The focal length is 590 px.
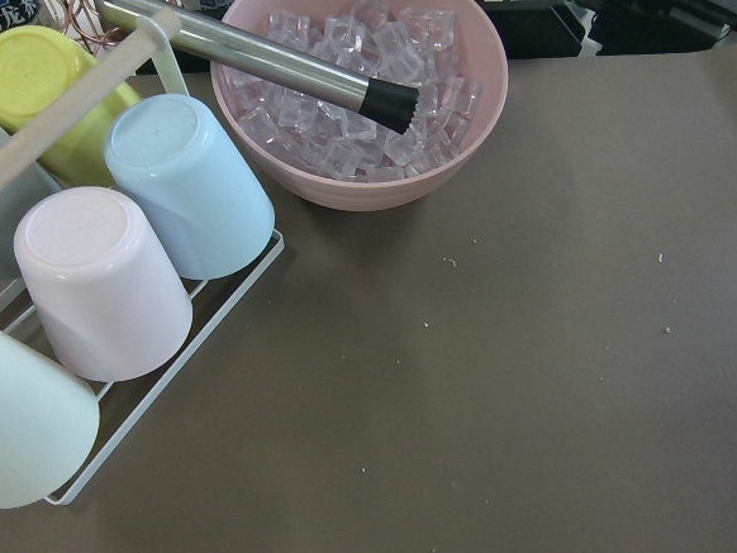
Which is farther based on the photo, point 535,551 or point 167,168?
point 535,551

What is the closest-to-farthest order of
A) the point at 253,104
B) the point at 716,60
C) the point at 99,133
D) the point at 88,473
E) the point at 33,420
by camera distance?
1. the point at 33,420
2. the point at 99,133
3. the point at 88,473
4. the point at 253,104
5. the point at 716,60

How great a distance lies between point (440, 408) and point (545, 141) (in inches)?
9.65

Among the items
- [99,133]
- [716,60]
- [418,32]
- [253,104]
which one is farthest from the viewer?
[716,60]

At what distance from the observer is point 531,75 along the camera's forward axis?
1.713 feet

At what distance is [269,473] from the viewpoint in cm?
38.1

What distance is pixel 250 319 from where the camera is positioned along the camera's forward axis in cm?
42.1

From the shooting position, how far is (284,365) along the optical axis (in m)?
0.410

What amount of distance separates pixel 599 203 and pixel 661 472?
0.209m

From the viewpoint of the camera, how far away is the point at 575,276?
1.471 feet

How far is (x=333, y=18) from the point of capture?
44.3 cm

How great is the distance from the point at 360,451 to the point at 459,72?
11.23 inches

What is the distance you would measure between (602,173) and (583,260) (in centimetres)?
8.3

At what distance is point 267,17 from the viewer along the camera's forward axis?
0.435m

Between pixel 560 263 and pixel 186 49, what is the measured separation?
302 mm

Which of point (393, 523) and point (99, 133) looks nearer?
point (99, 133)

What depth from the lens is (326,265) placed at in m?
0.441

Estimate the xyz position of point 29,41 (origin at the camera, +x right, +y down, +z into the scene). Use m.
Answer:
(-0.171, -0.119, 0.301)

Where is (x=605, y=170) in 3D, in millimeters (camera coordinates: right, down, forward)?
(197, -88, 488)

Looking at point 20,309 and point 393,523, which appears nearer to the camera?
point 393,523

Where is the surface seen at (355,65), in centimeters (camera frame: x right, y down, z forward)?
(-1.0, -15.5, 43.7)

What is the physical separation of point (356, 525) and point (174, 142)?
0.254 m

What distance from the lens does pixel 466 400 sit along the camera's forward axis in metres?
0.407
